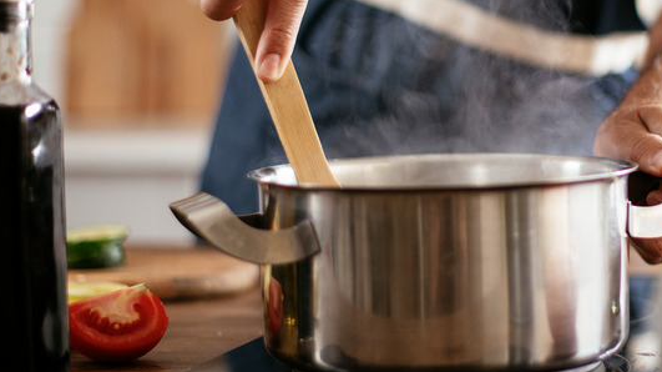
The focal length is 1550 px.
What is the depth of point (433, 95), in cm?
147.7
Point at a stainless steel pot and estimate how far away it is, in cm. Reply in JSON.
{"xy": [444, 262], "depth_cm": 82.4}
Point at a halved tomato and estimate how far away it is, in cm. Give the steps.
Position in the image: (117, 323)
Edge pixels: (71, 332), (167, 315)
Apparent size = sqrt((167 - 71)**2 + (332 - 315)**2) = 97 px
Real size ~ 6.2 cm
Distance = focal length * real size / apparent size = 1550 * 6.2 / 97 = 99.1 cm
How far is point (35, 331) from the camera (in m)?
0.855
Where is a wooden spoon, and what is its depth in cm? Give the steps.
Position in the image: (286, 100)
Edge pixels: (248, 0), (321, 185)
Apparent size = sqrt((321 - 248)**2 + (185 - 0)**2) = 199 px
Real size ~ 12.0 cm
Distance = focal length * real size / apparent size = 1550 * 12.0 / 199 = 93.5 cm
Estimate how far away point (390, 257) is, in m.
0.829
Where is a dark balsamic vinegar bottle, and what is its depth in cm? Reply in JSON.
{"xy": [9, 209], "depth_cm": 84.3}
